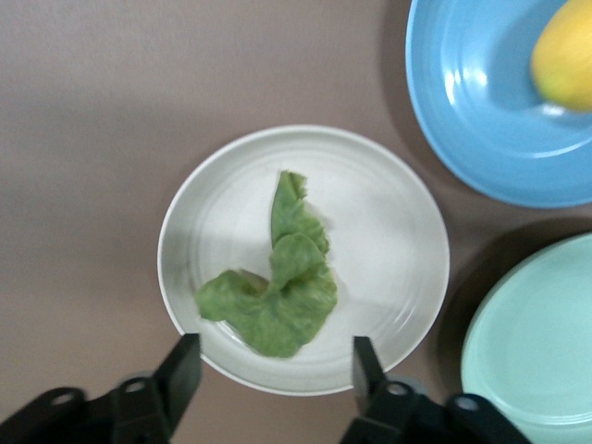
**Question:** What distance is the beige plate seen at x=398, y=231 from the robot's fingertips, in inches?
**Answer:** 5.1 in

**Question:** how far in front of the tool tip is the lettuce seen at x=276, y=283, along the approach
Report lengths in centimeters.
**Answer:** 8.5 cm

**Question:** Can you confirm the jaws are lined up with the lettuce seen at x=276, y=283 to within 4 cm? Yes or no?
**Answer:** yes

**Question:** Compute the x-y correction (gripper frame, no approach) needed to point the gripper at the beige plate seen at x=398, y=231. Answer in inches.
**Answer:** right: 3.1 in and up: 2.0 in

